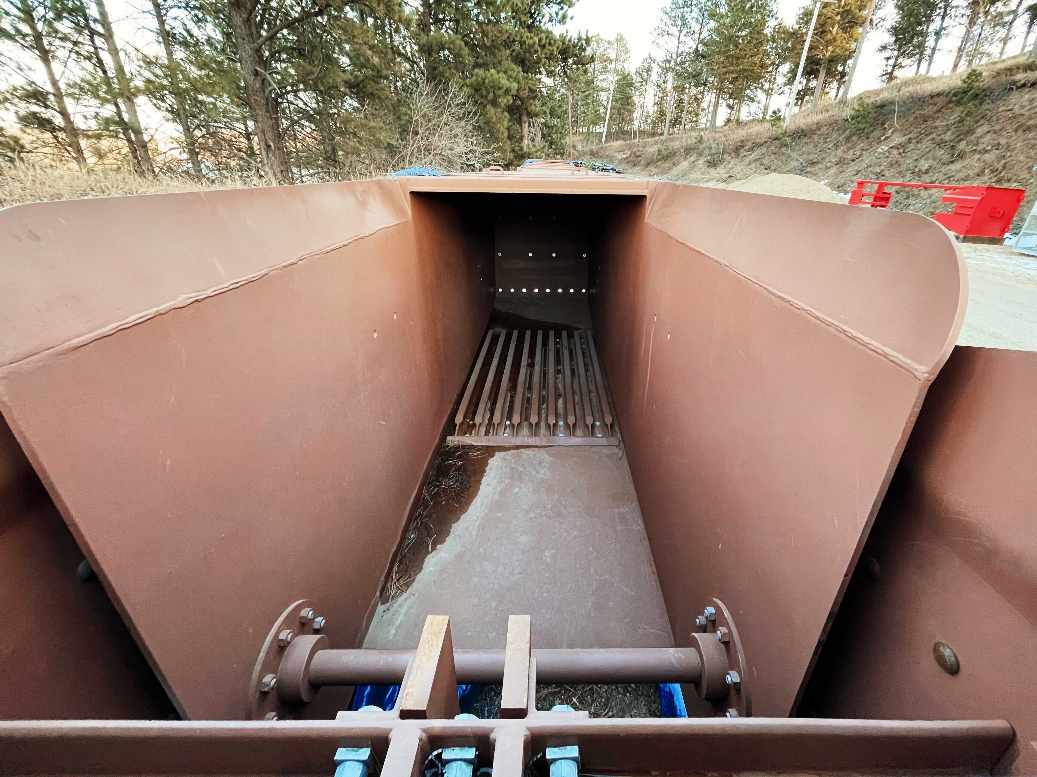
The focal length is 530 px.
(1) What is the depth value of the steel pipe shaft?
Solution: 1.51 meters
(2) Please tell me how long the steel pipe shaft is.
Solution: 1.15 meters
